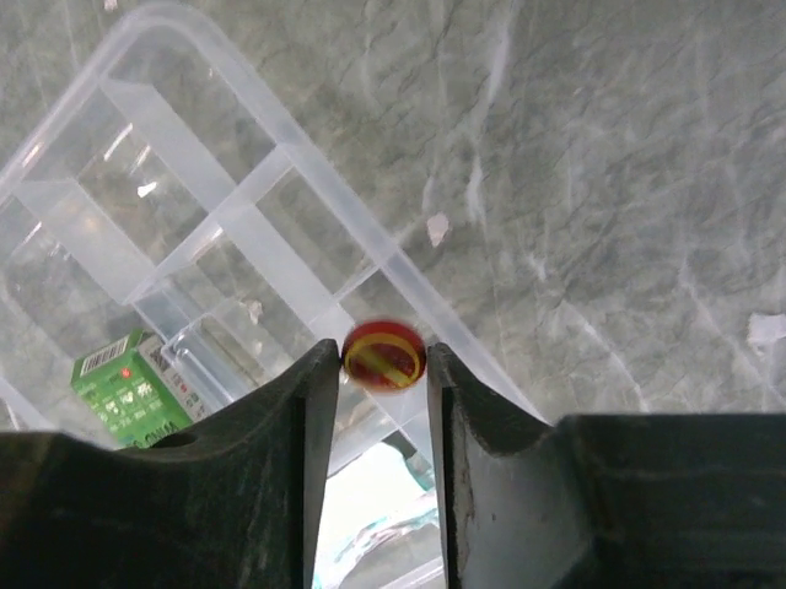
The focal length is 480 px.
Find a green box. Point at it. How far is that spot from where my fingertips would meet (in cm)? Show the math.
Where the fingertips would meet: pixel (392, 345), depth ≈ 14.9 cm
Green box: pixel (129, 385), depth ≈ 17.0 cm
Ahead = object depth - fingertip depth = 17.0 - 14.9 = 2.1 cm
Right of the fingertips ≈ -9.4 cm
Down from the fingertips ≈ 1.7 cm
Straight-line distance = sqrt(ahead^2 + right^2 + down^2) = sqrt(2.1^2 + (-9.4)^2 + 1.7^2) = 9.8 cm
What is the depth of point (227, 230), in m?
0.177
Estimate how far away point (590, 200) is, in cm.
15.5
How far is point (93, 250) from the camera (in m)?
0.189
